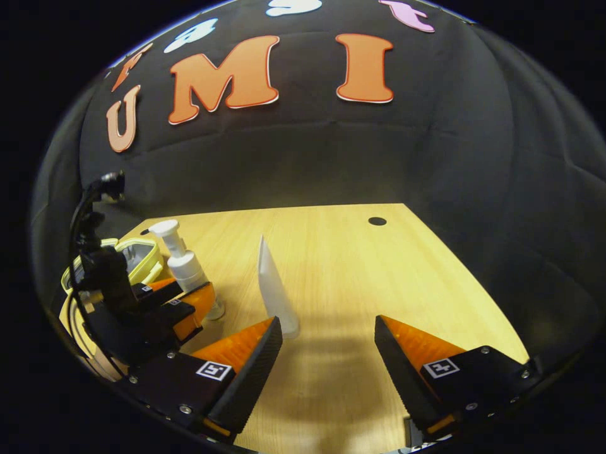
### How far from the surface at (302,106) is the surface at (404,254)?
49 cm

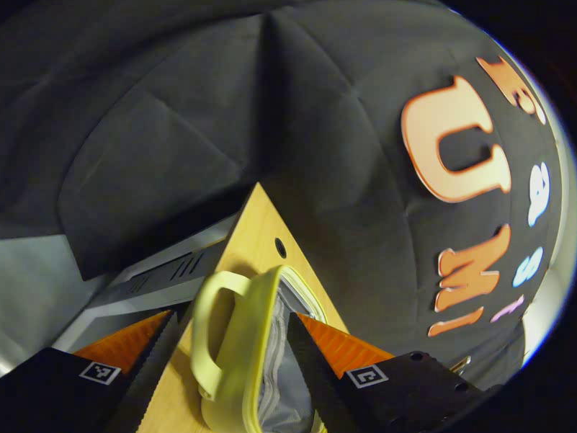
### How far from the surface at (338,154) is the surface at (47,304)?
122 cm

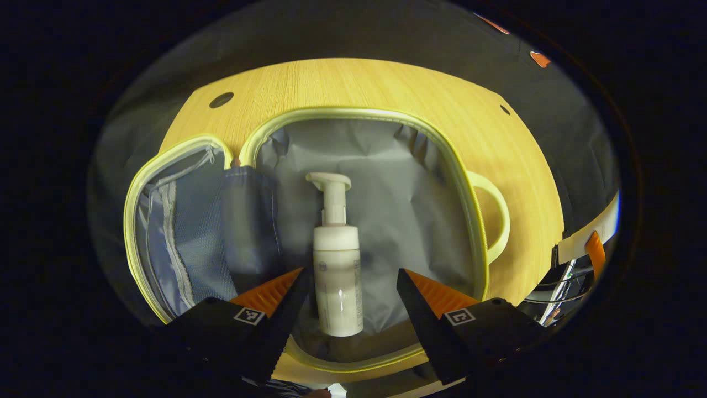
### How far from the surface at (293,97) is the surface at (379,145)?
20 cm

